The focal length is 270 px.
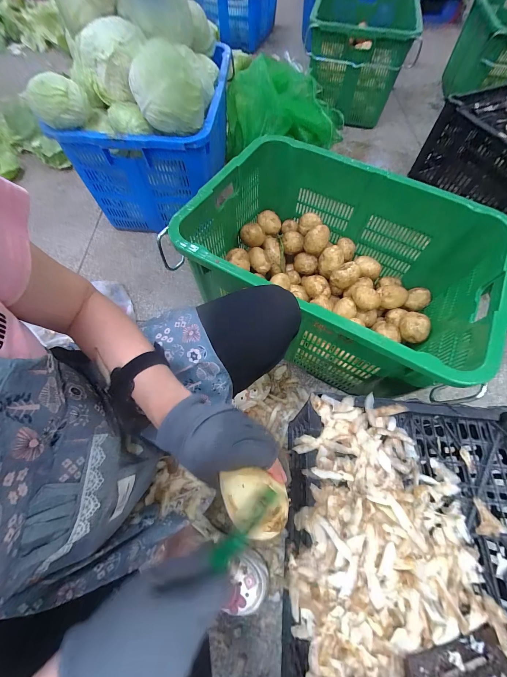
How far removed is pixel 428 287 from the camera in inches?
31.96

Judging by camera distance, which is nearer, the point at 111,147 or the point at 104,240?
the point at 111,147

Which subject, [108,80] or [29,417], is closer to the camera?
[29,417]

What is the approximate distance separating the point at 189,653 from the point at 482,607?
42.3cm

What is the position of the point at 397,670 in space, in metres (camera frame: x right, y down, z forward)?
(0.180, 0.414, 0.333)

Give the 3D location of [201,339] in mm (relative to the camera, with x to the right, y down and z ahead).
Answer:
(-76, 1, 386)

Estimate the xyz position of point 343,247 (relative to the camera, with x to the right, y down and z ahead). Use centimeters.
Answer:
(28.0, -28.3, 83.0)

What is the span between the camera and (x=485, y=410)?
1.534 ft

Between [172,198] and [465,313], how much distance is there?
3.055ft

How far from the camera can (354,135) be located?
156.8 cm

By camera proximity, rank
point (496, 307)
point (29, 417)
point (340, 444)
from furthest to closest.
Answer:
point (496, 307), point (340, 444), point (29, 417)

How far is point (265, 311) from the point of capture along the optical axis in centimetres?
40.5

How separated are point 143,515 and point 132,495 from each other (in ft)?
0.120

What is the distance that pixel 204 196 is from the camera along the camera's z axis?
2.073 feet

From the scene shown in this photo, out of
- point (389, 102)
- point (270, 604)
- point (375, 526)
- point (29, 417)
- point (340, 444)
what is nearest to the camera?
point (29, 417)

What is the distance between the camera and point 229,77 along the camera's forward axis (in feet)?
3.868

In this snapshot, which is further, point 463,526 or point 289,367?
point 289,367

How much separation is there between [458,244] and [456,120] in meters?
0.794

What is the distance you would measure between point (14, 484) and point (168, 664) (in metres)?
0.172

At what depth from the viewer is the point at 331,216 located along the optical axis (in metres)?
0.847

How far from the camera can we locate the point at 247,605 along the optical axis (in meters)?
0.519

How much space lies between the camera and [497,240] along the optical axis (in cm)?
62.5

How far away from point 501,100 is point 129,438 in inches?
67.71
